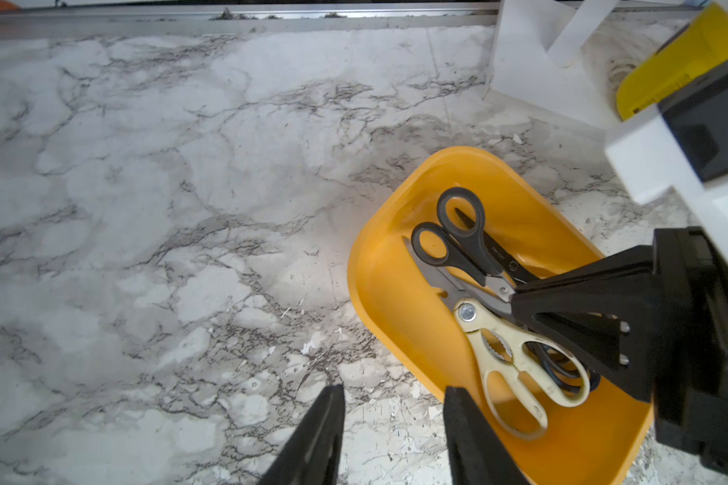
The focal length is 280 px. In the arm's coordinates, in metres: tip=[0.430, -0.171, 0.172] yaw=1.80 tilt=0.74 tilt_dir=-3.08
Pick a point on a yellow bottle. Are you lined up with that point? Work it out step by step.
Yellow bottle: at (716, 37)
Where the gripper would land if it went straight down: (366, 351)
Error right in the picture ≈ 0.273 m
Error up in the picture ≈ 0.236 m
Picture right, in the arm's axes = (cos(yaw), sin(yaw)) = (cos(1.80), sin(1.80)) = (-0.227, 0.974)
Picture up, in the arm's axes = (-sin(yaw), cos(yaw)) = (-0.974, -0.227)
Move = error right * picture right + error up * picture up = 0.273 * (-0.227, 0.974) + 0.236 * (-0.974, -0.227) = (-0.292, 0.212) m
Goal = tip + move = (0.430, -0.171) + (-0.292, 0.212) = (0.138, 0.041) m
Distance to move = sqrt((-0.292)^2 + 0.212^2) = 0.361 m
Lined up (within 0.02 m)? 0.361 >= 0.02, so no
